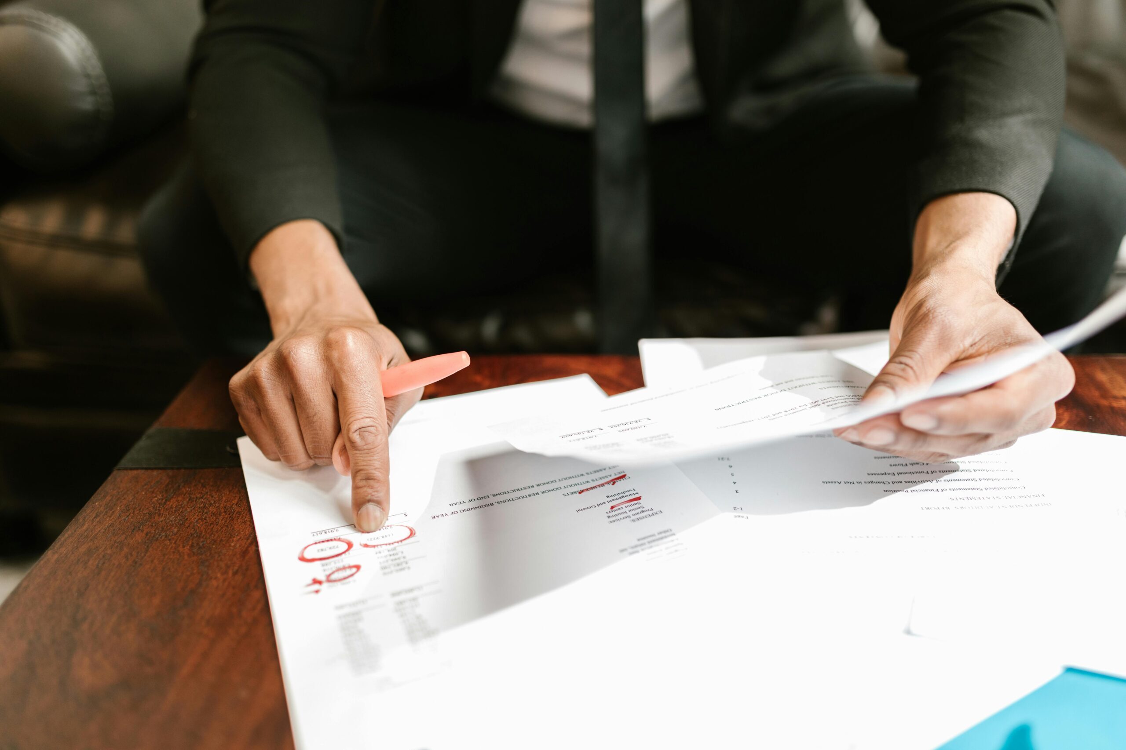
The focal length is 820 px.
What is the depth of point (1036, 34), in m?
0.581
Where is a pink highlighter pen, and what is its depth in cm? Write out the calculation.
Location: (405, 384)
Opposite edges: (332, 453), (463, 351)
Apparent size = sqrt((463 - 332)^2 + (453 - 351)^2) = 166 px
Physical size ≈ 8.5 cm
Distance = focal length * physical size / apparent size = 820 * 8.5 / 166 = 42.0 cm
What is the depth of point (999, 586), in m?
0.344
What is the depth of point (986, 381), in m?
0.372
